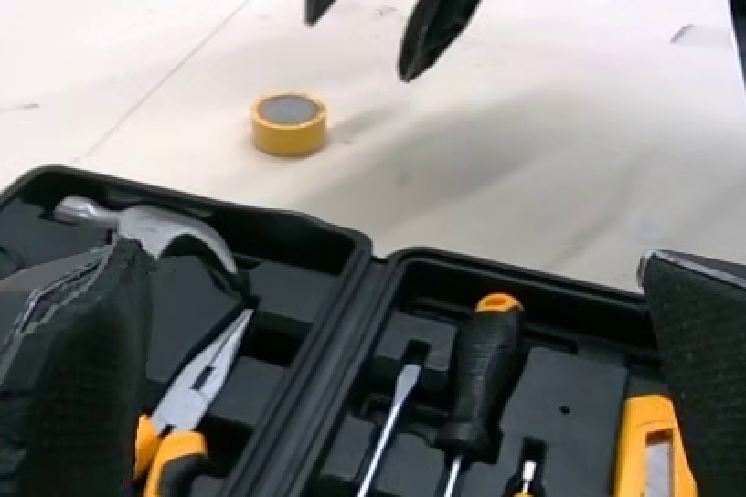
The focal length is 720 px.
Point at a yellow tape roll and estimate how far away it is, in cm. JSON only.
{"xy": [287, 117], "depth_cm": 42.6}
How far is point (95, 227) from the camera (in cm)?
33.7
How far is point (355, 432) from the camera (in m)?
0.257
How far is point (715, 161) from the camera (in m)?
0.438
